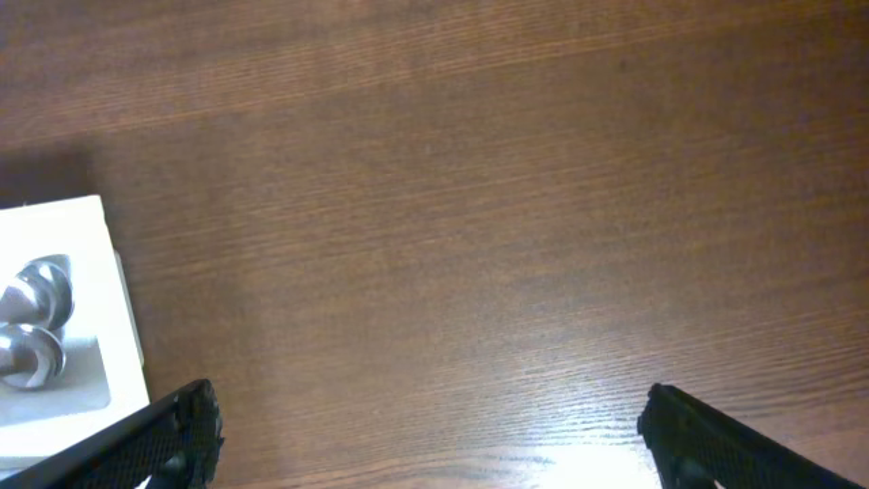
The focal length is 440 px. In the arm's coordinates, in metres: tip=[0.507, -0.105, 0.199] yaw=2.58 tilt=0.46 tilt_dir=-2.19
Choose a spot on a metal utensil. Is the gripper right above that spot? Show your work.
Metal utensil: pixel (31, 351)
Spot straight below the gripper: (424, 305)
Gap right in the image ~ -0.226 m
Gap up in the image ~ -0.023 m
Image right, in the arm's axes = (cos(yaw), sin(yaw)) = (cos(2.58), sin(2.58)) = (-0.846, 0.533)
Image up, in the arm's axes = (-sin(yaw), cos(yaw)) = (-0.533, -0.846)
Move = gap right * image right + gap up * image up = -0.226 * (-0.846, 0.533) + (-0.023) * (-0.533, -0.846) = (0.203, -0.101) m
New position = tip + move = (0.507, -0.105) + (0.203, -0.101) = (0.710, -0.206) m
Length of the move = sqrt(0.203**2 + (-0.101)**2) = 0.227 m
Lined up (within 0.02 m)? 0.227 >= 0.02, so no
